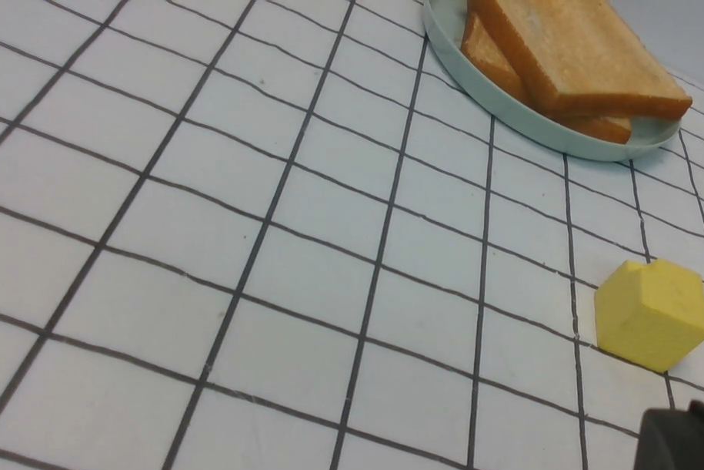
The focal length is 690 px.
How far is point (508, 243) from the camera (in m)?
0.329
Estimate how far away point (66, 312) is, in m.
0.214
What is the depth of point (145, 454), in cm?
19.7
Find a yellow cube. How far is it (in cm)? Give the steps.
Position in the image: (649, 299)
Edges: (650, 263), (655, 371)
Size in the image = sqrt((655 - 650)^2 + (371 - 263)^2) = 108 px
True size: about 4.8 cm
Depth = focal length * true size / size in the image = 690 * 4.8 / 108 = 30.7 cm
